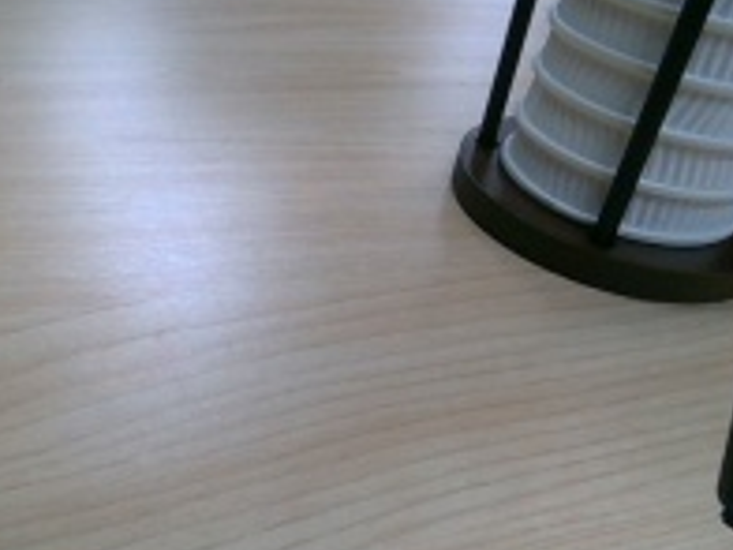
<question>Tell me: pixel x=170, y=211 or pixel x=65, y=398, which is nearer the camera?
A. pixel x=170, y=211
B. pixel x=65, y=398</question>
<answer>B. pixel x=65, y=398</answer>
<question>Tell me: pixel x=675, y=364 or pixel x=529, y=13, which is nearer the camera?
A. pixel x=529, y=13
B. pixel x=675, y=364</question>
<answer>B. pixel x=675, y=364</answer>
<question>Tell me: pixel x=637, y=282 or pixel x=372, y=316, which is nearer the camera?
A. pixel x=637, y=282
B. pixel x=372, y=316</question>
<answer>B. pixel x=372, y=316</answer>
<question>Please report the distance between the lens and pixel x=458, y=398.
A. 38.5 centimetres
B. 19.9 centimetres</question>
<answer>B. 19.9 centimetres</answer>
